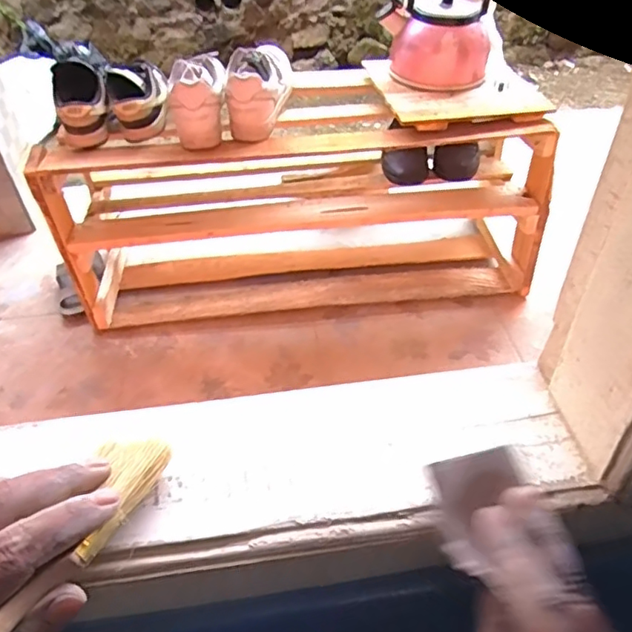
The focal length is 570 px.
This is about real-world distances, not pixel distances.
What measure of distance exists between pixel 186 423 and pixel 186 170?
1043 millimetres

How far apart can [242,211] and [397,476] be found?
916 mm

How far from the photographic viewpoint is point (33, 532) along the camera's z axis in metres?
0.230

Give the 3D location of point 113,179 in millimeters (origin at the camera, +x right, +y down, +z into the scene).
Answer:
(-450, -304, 1260)

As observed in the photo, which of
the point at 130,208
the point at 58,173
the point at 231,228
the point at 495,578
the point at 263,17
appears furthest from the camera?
the point at 263,17

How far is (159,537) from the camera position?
281 millimetres

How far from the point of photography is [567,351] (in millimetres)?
307

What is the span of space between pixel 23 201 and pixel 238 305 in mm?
653

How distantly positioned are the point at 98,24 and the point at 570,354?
7.387ft

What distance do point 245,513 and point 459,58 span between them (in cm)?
100.9

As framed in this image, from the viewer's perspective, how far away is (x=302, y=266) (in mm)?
1405

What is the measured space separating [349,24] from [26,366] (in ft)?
5.891

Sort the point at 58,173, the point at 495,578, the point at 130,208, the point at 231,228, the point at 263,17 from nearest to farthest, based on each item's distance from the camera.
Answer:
1. the point at 495,578
2. the point at 58,173
3. the point at 231,228
4. the point at 130,208
5. the point at 263,17

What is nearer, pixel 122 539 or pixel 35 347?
pixel 122 539

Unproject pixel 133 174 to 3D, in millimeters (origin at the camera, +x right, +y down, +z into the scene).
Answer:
(-405, -313, 1260)

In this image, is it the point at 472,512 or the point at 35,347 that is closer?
the point at 472,512

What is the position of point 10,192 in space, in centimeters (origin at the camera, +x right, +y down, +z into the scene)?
(-75.2, -30.4, 139.6)

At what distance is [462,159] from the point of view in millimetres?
1212

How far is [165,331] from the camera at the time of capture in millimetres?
1213

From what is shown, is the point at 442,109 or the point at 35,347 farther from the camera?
the point at 35,347

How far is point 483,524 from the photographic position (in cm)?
27.5

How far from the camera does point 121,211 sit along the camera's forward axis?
3.935 ft

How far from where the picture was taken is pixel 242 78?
3.134 feet
